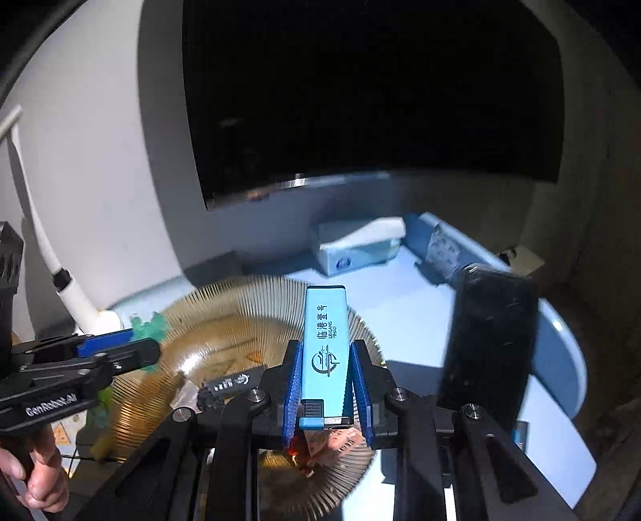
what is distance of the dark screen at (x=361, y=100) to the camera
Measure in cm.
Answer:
About 22.8 centimetres
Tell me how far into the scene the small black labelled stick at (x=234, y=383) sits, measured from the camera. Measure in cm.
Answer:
About 22.6 centimetres
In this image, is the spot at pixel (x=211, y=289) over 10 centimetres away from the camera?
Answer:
Yep
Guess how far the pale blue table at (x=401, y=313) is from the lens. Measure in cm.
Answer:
About 33.3 centimetres
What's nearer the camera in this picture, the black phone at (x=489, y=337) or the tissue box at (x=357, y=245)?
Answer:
The black phone
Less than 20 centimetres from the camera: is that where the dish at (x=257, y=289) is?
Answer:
Nope
